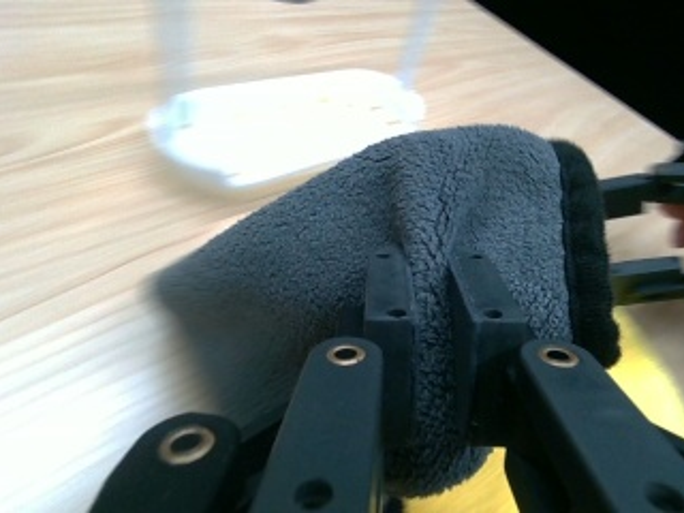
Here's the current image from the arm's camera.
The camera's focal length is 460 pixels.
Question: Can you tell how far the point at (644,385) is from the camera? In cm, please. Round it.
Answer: Around 23 cm

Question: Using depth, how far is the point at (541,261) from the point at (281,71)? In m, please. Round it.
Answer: Around 0.28 m

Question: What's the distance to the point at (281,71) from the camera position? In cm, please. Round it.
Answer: Around 35 cm

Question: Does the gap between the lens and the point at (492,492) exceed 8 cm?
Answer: Yes

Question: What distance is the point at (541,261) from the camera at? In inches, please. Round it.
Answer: Around 5 in

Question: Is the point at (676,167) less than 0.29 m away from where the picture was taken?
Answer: Yes

